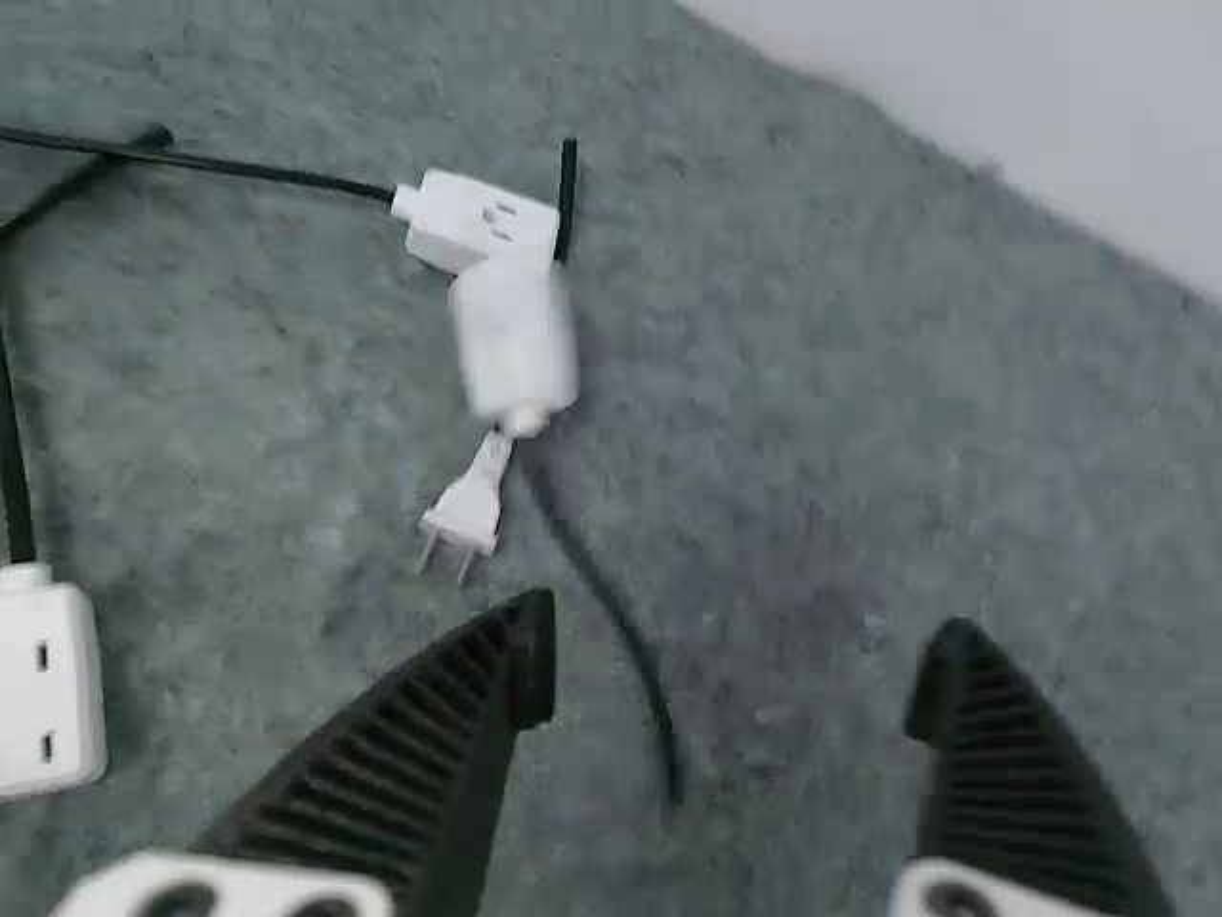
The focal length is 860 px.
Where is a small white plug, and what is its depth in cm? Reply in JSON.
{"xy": [457, 520], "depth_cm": 26.7}
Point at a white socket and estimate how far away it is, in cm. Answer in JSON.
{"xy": [476, 216], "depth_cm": 30.0}
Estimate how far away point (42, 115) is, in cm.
27.8
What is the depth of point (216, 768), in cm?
22.6
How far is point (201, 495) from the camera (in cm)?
24.9
